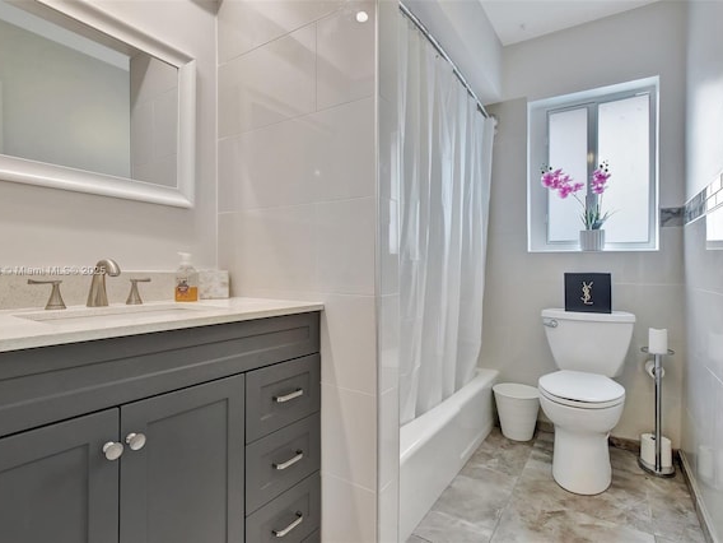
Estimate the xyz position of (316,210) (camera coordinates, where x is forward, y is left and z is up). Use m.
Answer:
(1.31, 0.15, 0.20)

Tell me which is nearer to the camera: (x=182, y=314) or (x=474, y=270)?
(x=182, y=314)

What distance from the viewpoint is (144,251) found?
1.36 meters

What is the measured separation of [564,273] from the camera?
2.36m

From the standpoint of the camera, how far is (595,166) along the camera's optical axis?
2.46 metres

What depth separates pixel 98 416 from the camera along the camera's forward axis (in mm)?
763

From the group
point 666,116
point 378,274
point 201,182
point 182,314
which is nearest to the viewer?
point 182,314

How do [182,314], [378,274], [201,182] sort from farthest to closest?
[201,182]
[378,274]
[182,314]

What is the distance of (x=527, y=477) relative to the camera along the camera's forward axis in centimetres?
189

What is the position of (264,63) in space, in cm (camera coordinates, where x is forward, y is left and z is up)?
(145, 36, 77)

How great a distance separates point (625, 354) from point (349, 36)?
2045 millimetres

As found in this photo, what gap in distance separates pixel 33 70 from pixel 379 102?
1016 mm

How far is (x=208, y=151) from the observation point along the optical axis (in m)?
1.57

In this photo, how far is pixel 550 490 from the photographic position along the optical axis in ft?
5.87

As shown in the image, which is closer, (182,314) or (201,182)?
(182,314)

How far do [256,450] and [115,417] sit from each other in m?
0.41

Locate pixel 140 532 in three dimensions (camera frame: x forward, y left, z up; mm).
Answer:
(822, 468, -551)

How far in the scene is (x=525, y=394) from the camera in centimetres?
233

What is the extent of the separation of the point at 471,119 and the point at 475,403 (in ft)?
5.21

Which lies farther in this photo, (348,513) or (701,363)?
(701,363)

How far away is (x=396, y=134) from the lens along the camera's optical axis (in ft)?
4.24

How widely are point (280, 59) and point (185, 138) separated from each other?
0.46 meters

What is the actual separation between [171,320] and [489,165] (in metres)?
2.19
